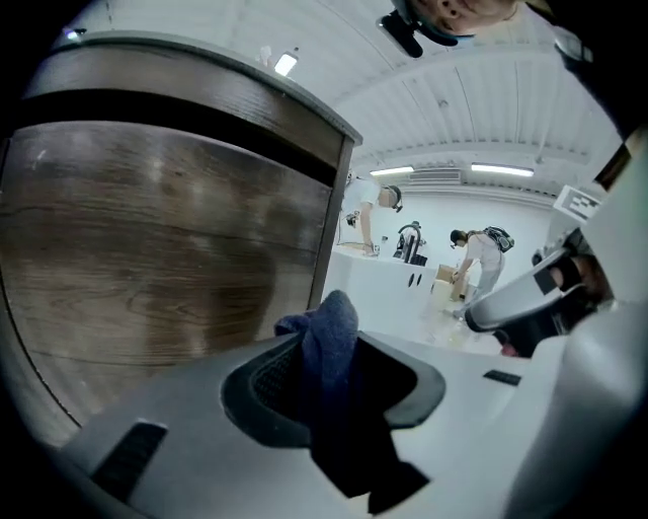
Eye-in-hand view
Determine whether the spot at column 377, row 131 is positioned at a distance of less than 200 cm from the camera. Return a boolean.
False
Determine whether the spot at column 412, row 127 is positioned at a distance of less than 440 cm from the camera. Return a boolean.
True
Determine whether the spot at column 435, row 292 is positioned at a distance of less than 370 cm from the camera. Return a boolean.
True
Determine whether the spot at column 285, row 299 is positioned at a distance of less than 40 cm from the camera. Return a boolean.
True
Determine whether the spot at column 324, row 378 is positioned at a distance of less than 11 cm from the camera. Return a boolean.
True
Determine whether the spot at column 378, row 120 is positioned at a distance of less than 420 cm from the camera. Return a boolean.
True
